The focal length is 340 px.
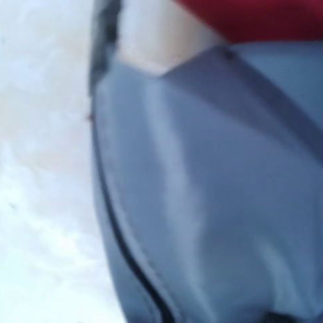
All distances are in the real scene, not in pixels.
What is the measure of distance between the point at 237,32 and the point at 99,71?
65mm

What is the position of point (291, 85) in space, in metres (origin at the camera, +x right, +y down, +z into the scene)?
(0.057, -0.034, 0.144)

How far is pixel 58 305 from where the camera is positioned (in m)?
0.15

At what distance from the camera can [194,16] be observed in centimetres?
15.0

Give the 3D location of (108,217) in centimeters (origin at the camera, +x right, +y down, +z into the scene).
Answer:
(-2.4, 2.5, 15.2)

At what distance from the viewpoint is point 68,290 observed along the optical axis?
0.497ft

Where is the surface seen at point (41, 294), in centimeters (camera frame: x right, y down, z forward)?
(-5.7, 6.2, 15.2)

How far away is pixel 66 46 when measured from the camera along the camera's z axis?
0.15m

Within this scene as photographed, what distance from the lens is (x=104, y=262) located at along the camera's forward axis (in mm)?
151

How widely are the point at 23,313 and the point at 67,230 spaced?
0.159ft

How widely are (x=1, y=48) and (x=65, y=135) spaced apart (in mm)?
53

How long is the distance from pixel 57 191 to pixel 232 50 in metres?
0.10

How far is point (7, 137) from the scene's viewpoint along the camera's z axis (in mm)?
151

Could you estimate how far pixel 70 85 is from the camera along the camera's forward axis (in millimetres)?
150

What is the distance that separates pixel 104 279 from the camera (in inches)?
5.95

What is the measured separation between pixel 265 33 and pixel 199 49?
0.03 m

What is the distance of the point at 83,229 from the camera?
151 mm

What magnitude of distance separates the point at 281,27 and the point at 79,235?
132 mm
